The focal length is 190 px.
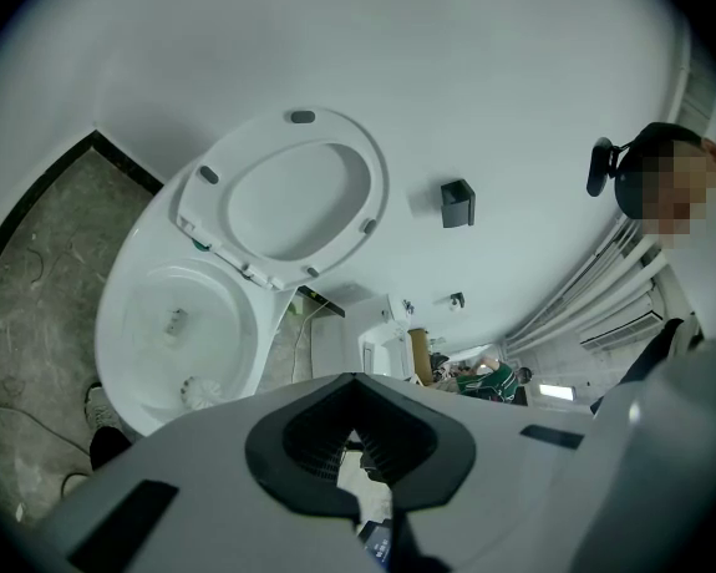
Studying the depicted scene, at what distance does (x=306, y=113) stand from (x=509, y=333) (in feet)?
14.874

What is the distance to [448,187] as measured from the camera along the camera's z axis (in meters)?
0.668

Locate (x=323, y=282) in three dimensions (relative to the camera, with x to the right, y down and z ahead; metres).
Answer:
(-0.229, -0.028, 1.221)

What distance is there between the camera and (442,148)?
0.544 m

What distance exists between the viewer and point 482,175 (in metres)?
0.629

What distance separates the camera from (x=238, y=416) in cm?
6.0

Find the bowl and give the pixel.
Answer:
(166, 315)

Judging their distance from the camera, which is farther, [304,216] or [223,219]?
[304,216]

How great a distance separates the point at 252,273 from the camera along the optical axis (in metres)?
0.438

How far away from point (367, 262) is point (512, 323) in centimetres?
302.0

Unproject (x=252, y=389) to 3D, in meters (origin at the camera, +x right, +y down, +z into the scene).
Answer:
(-0.251, 0.249, 0.384)

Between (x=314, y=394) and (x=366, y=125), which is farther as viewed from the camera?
(x=366, y=125)

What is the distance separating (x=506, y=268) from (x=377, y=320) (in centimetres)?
108.9

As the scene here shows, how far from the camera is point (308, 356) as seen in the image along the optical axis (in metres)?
1.199

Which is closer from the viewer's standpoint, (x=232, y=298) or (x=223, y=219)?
(x=223, y=219)

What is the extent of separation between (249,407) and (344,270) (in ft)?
3.530

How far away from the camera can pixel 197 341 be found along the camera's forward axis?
0.421 m

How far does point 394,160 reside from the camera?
0.578 metres
